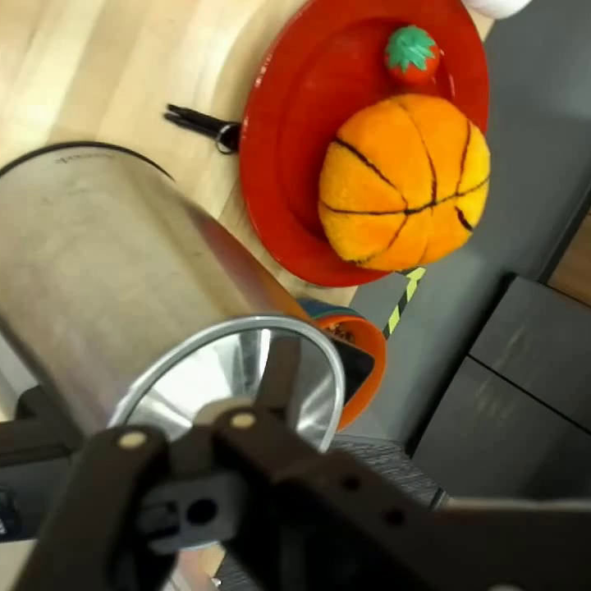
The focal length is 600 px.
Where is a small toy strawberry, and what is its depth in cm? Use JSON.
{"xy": [411, 61], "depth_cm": 46.8}
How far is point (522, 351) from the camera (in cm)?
256.6
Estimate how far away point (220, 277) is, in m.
0.259
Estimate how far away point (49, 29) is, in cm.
34.9
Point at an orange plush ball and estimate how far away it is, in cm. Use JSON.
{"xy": [405, 177], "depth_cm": 43.5}
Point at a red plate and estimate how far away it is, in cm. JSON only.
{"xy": [289, 107], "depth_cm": 45.3}
